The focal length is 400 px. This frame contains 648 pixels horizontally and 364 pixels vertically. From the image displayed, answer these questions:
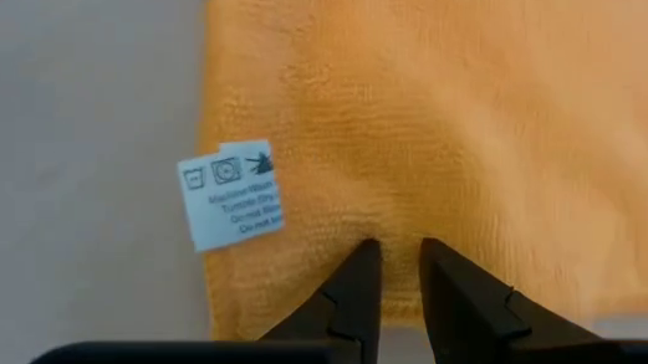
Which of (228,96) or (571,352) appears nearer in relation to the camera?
(571,352)

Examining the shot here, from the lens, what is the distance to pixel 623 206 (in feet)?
0.39

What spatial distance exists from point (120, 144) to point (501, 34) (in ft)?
0.36

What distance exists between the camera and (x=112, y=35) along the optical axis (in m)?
0.10

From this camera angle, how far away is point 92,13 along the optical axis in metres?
0.10

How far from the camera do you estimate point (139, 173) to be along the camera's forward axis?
0.10m

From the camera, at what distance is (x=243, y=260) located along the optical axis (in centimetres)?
10.7

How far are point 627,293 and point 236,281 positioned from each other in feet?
0.40

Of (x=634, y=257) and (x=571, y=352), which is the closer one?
(x=571, y=352)

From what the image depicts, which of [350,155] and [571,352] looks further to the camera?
[350,155]

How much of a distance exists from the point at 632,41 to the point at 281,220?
0.13 m

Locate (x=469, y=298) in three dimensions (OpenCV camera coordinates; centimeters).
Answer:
(2.5, 2.0, 6.8)

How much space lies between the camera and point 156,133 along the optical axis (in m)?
0.10

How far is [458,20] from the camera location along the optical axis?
0.11 meters

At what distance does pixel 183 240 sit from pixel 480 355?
0.08 m

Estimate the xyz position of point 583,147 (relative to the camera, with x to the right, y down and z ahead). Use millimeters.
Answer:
(80, -11, 117)

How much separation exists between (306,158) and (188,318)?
52mm

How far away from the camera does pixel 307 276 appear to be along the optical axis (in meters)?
0.11

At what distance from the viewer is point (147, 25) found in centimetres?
10.5

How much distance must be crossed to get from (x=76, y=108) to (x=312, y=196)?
0.200 ft

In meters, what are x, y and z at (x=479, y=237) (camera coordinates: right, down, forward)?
(0.044, 0.016, 0.111)

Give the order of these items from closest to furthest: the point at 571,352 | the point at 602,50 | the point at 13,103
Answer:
the point at 571,352, the point at 13,103, the point at 602,50

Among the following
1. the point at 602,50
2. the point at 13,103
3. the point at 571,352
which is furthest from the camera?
the point at 602,50
